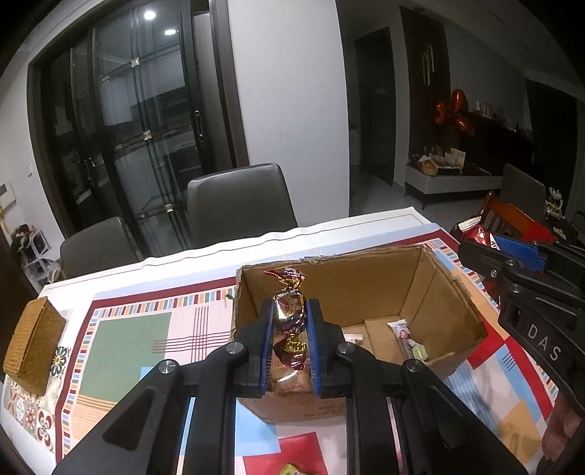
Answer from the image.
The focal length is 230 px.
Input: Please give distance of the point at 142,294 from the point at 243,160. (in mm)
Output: ~922 millimetres
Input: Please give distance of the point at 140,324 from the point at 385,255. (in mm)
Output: ~457 millimetres
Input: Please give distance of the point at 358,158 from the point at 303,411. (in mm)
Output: ~3607 millimetres
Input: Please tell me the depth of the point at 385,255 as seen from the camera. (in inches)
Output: ~9.9 inches
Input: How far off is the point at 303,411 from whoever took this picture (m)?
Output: ~0.173 metres
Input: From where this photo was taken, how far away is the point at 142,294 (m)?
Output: ~0.438 metres
